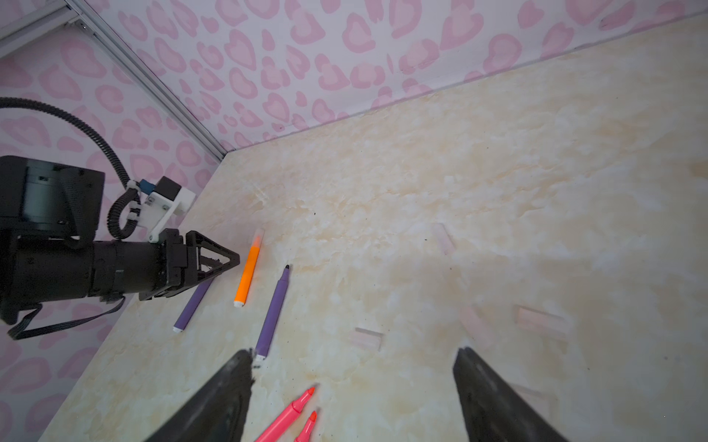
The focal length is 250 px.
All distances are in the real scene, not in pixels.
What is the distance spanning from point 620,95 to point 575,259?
0.746ft

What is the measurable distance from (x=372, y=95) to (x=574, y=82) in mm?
344

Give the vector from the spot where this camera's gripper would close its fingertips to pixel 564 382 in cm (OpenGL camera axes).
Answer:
(16.7, -6.8, -9.9)

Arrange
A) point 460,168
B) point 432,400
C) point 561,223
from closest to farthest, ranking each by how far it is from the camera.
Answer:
1. point 432,400
2. point 561,223
3. point 460,168

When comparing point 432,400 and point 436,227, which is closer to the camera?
point 432,400

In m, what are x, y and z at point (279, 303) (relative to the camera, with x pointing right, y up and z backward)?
(-0.101, -0.107, -0.347)

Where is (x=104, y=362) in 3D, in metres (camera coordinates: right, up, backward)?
(-0.455, -0.242, -0.453)

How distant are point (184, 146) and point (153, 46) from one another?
0.235 meters

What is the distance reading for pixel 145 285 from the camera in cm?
28.3

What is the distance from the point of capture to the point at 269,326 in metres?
0.329

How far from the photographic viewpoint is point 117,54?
1.915 feet

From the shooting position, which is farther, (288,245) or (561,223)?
(288,245)

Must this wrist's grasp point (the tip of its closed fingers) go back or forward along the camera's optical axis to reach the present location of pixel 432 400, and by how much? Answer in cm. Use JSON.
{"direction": "forward", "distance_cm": 12.8}

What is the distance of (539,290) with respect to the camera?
23.3 cm

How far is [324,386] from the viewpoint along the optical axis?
26.8cm

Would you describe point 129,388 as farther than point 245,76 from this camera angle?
No

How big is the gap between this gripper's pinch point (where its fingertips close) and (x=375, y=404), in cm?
18.7

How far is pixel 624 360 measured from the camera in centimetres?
18.6

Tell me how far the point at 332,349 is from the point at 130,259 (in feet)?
0.803

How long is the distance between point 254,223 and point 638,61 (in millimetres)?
624

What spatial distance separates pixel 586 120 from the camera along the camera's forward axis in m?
0.307

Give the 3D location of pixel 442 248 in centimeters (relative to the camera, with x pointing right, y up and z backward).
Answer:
(10.8, -3.0, -29.4)

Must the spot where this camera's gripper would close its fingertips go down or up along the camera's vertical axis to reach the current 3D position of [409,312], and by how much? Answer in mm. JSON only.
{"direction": "down", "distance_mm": 43}

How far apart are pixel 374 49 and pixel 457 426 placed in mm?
547

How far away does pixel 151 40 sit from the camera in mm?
570

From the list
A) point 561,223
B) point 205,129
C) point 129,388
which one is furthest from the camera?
point 205,129

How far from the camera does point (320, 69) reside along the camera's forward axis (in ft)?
1.748
